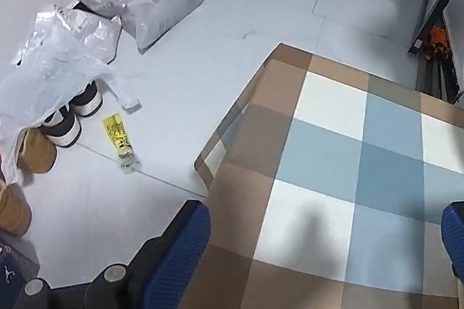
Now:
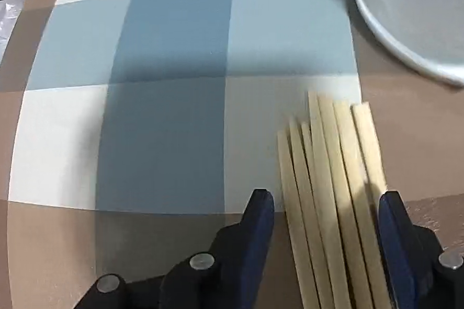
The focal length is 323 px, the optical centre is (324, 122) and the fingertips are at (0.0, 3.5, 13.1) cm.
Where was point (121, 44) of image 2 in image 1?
[359, 178]
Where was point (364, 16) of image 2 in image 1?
out of view
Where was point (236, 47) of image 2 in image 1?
[428, 204]
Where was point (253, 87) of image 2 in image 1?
[438, 230]
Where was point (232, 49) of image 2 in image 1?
[426, 205]
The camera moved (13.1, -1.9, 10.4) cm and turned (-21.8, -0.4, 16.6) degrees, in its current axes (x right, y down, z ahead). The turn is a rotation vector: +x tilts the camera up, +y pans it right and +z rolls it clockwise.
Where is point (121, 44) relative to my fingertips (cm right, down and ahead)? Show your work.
Same point in image 1: (359, 178)
Lens distortion: too large to triangulate
Depth by eye ≈ 14.0 cm
Right of the camera ≈ -10.5 cm
Down from the camera ≈ -4.1 cm
Offset = (right, down, depth) - fingertips = (-10.5, -4.1, 14.0) - (0.0, 3.5, 13.1) = (-10.5, -7.6, 0.9) cm
Is that point where the fingertips would close? no
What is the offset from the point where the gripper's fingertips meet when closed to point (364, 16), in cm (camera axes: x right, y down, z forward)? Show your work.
Same point in image 1: out of view, so can't triangulate
Depth by eye ≈ 15.2 cm
Right of the camera ≈ 2.0 cm
Down from the camera ≈ -5.2 cm
Offset = (right, down, depth) - fingertips = (2.0, -5.2, 15.2) - (0.0, 3.5, 13.1) = (2.0, -8.7, 2.1) cm
Is that point where the fingertips would close? no
